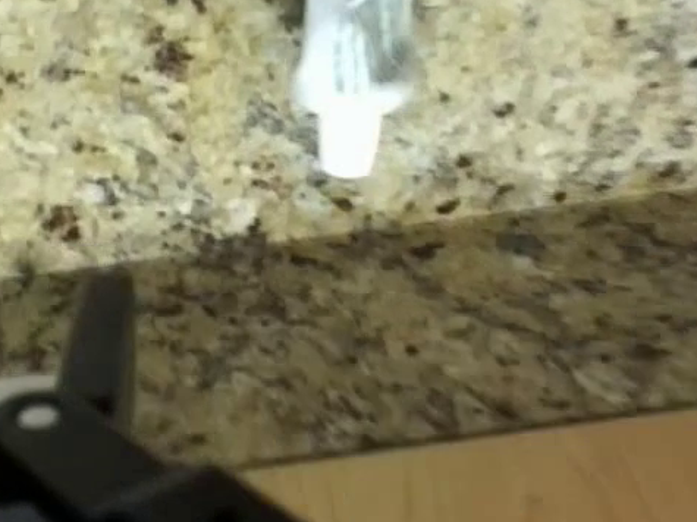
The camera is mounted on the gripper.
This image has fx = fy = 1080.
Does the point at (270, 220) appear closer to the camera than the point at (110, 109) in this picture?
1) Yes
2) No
2) No
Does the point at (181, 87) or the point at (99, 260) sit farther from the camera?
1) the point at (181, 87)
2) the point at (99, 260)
2) the point at (99, 260)
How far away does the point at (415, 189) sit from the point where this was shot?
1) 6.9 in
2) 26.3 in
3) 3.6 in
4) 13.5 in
4) 13.5 in
